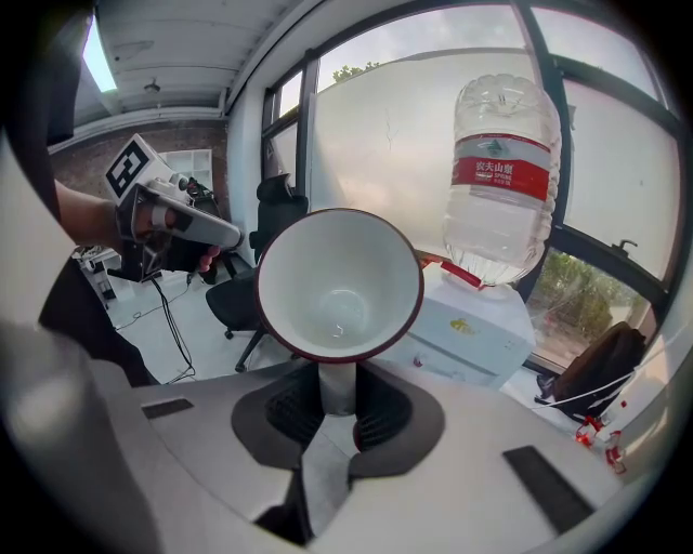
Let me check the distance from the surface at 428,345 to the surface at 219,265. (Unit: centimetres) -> It's about 284cm.
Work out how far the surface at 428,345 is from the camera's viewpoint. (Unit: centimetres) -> The depth is 36cm.
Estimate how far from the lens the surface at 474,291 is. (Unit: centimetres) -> 31cm from the camera.
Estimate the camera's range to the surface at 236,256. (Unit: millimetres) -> The surface at 236,256 sits about 2743mm away.
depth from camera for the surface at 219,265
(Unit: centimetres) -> Its depth is about 218cm.
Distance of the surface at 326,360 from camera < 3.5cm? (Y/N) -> N
